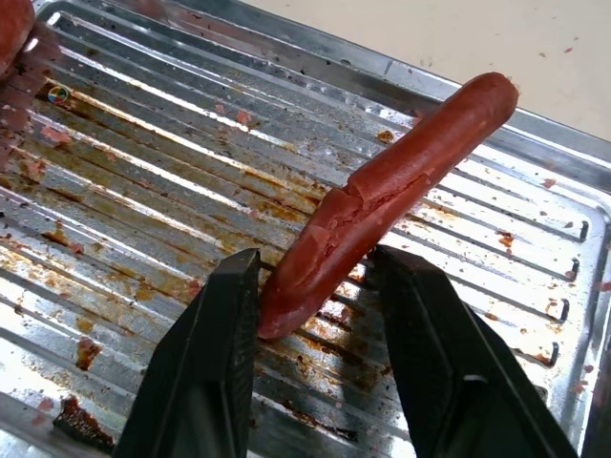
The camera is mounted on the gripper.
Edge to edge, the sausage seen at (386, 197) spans 17 mm.
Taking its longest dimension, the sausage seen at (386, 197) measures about 95 mm.
